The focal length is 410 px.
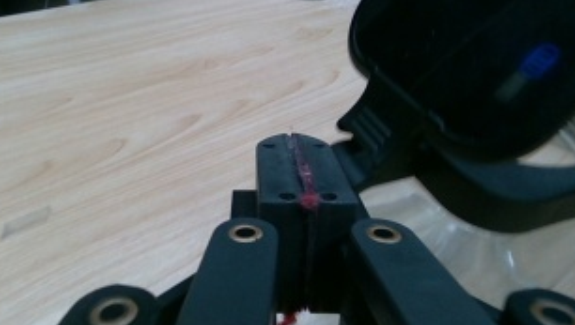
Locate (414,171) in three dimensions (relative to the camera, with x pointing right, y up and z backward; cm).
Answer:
(3.3, -0.2, -10.9)

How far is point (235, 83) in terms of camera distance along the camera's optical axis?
29.4cm

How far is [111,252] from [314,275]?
129 millimetres

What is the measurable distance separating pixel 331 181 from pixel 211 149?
159 millimetres

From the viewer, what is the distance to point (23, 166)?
21.4 cm

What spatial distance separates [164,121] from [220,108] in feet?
0.126

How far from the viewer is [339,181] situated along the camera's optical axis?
0.089m

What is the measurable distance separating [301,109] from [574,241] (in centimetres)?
16.0

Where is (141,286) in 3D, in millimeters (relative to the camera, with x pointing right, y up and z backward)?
(-62, -52, -169)

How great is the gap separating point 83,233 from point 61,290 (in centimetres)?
2.9

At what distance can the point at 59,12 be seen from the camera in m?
0.366

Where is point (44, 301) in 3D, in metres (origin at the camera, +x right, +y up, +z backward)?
(-0.099, -0.057, -0.159)

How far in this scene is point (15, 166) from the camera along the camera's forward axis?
0.701 feet

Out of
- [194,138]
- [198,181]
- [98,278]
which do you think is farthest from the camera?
[194,138]

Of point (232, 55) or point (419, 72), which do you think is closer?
point (419, 72)

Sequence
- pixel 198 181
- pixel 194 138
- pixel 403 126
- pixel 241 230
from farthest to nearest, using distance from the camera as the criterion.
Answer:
pixel 194 138, pixel 198 181, pixel 403 126, pixel 241 230

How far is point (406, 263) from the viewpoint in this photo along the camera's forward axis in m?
0.065

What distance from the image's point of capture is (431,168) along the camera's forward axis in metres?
0.123

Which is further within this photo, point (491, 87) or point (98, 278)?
point (98, 278)

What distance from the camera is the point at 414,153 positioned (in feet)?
0.370

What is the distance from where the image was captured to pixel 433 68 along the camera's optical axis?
0.349 ft

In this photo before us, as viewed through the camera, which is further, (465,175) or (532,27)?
(465,175)

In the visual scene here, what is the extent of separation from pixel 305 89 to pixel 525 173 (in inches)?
7.56
